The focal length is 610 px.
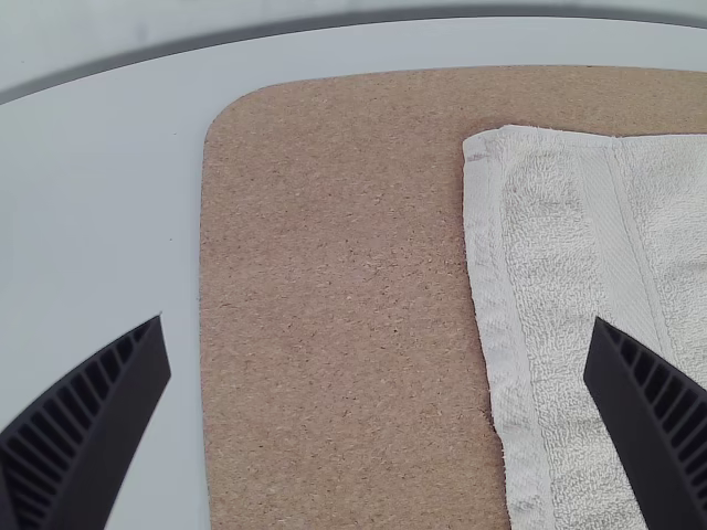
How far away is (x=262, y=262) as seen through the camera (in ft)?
0.877

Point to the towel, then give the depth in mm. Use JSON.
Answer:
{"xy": [552, 277], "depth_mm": 262}

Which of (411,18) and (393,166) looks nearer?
(393,166)

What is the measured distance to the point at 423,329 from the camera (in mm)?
252

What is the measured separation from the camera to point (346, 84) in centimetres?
31.4

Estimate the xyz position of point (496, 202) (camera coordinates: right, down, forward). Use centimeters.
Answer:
(5.3, -3.4, 27.7)

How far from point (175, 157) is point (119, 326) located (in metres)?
0.095

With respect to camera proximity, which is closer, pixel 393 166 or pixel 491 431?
pixel 491 431

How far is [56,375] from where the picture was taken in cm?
24.5

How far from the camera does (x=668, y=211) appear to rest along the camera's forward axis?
27.8 cm

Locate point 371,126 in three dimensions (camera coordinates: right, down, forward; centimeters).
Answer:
(-0.5, -7.5, 30.0)

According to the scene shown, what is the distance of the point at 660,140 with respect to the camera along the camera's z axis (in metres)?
0.299

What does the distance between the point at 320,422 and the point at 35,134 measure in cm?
25.0

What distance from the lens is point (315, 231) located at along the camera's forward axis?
0.897 feet

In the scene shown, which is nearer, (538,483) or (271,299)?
(538,483)

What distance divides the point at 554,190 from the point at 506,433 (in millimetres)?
120

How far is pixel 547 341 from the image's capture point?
0.248m

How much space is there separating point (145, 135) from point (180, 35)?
393 millimetres
